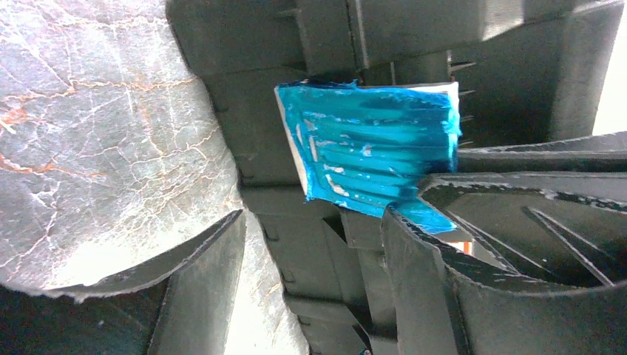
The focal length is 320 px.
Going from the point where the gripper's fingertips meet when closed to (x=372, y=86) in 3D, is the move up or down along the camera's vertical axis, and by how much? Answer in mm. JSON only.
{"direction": "up", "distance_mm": 59}

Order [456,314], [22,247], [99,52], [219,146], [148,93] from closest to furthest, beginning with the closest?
1. [456,314]
2. [22,247]
3. [99,52]
4. [148,93]
5. [219,146]

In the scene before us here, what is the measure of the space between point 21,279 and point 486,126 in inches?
7.79

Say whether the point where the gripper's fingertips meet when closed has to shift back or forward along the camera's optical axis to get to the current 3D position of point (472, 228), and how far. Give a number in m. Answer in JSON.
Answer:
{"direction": "back", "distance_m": 0.023}

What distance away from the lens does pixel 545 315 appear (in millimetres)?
47

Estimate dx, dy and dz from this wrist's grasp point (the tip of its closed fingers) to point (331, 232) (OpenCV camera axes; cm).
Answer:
(1.1, 1.8, 7.0)

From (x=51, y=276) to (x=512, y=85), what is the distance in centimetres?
20.3

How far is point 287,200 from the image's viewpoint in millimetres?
221

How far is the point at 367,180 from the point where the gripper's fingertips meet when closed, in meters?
0.030

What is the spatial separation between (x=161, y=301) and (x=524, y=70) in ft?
0.518

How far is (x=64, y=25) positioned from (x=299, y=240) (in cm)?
18.2

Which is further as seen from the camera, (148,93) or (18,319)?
(148,93)

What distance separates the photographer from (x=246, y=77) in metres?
0.183

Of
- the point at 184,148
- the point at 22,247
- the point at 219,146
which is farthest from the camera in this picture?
the point at 219,146

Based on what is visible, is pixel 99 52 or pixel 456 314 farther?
pixel 99 52

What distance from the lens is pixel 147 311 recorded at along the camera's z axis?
0.064 metres

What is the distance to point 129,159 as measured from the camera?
0.491 ft

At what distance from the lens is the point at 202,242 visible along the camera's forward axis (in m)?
0.103

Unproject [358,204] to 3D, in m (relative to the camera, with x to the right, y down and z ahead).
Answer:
(0.019, 0.012, 0.153)

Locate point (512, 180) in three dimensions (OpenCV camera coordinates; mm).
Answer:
(67, 0, 110)

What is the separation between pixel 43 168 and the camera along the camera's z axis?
0.117 meters

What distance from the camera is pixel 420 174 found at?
13.0 centimetres

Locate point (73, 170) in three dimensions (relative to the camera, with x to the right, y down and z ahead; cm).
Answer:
(-9.8, -0.3, 12.6)

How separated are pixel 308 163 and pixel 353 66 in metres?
0.049

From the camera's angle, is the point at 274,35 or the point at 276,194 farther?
the point at 276,194

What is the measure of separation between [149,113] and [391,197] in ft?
0.414

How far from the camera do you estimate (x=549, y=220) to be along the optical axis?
0.362 feet
